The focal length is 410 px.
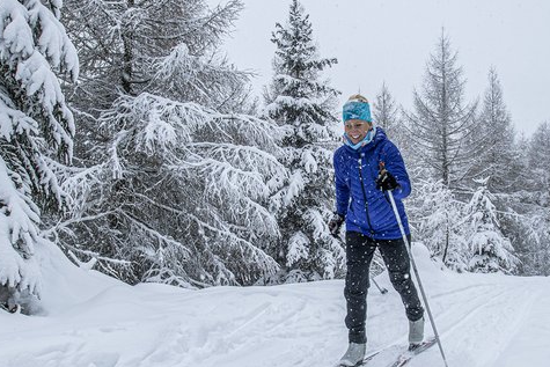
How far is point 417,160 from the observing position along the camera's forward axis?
1885 centimetres

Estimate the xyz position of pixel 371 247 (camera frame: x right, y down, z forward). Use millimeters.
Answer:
(979, 632, 3891)

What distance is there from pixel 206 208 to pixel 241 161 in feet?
4.54

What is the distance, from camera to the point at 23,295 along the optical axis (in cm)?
473

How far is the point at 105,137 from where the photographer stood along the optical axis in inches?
364

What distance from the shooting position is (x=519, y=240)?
1779 cm

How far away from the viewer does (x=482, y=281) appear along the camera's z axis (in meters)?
8.33

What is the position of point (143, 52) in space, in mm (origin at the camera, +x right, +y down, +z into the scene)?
(-2601, -2712, 9558)

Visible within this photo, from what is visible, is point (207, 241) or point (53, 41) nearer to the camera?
point (53, 41)

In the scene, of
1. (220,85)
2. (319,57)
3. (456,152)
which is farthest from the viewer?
(456,152)

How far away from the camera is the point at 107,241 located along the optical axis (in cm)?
886

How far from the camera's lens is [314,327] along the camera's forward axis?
4.87m

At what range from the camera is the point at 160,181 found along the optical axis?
8.98 m

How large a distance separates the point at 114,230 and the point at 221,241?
2.07 metres

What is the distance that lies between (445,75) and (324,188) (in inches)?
403

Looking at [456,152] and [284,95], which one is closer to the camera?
[284,95]

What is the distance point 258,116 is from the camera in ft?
33.0

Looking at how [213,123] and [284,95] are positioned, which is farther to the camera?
[284,95]

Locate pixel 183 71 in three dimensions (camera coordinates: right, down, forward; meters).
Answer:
(-1.70, -2.25, 9.06)

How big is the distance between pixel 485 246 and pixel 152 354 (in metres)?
13.8

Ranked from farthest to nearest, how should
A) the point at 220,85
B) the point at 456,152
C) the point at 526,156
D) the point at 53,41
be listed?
1. the point at 526,156
2. the point at 456,152
3. the point at 220,85
4. the point at 53,41

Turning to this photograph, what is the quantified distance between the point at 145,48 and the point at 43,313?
644 centimetres

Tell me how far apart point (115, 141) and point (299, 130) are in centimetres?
513
